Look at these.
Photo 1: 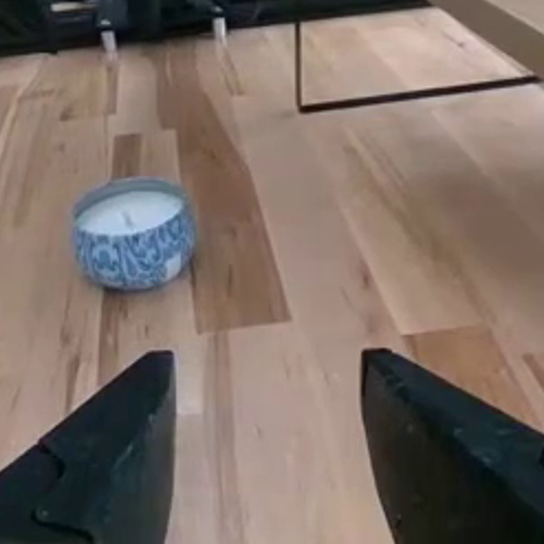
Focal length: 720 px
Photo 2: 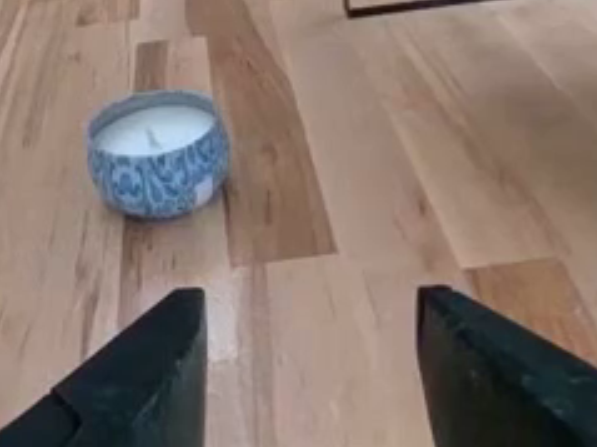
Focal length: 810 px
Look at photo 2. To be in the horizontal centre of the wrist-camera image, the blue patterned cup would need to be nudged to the right.
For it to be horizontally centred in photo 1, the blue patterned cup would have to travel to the right.
